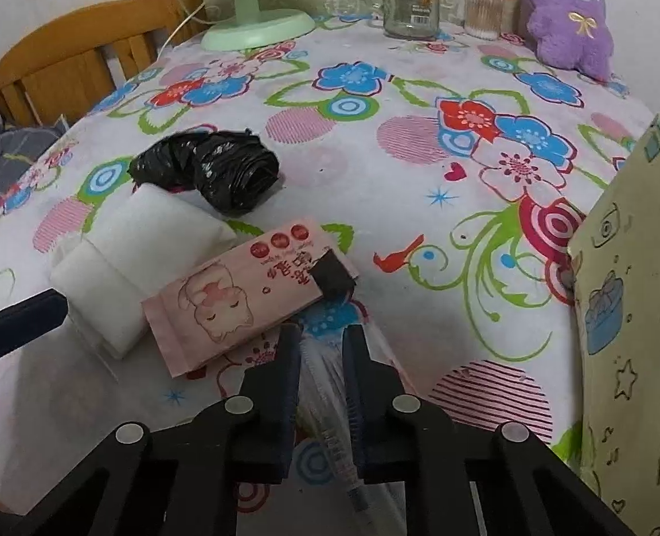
Query: the depth at the tabletop @ (380, 175)?
1. 3.0 centimetres
2. 10.8 centimetres
3. 5.7 centimetres
4. 20.5 centimetres
Result: 4
Query: Estimate depth: the black plastic roll @ (207, 171).
1. 37.2 centimetres
2. 8.8 centimetres
3. 76.5 centimetres
4. 18.1 centimetres
Result: 4
Query: Give me the direct distance from the tabletop @ (380, 175) to the black plastic roll @ (207, 171).
1. 10.0 centimetres
2. 67.4 centimetres
3. 18.9 centimetres
4. 35.7 centimetres
Result: 1
Query: Tell me the distance between the camera and the spot at pixel (491, 406).
1. 20.8 centimetres
2. 4.0 centimetres
3. 12.0 centimetres
4. 7.0 centimetres
Result: 3
Query: Need depth of the wooden headboard @ (82, 55) from the camera.
1. 113.6 centimetres
2. 55.5 centimetres
Result: 2
Query: Which sits closer to the camera, the spot at pixel (95, 131) or the pink tissue pack @ (242, 290), in this frame?
1. the spot at pixel (95, 131)
2. the pink tissue pack @ (242, 290)
Result: 2
Query: Find the depth of the purple plush @ (569, 9).
1. 28.0 centimetres
2. 58.8 centimetres
Result: 1
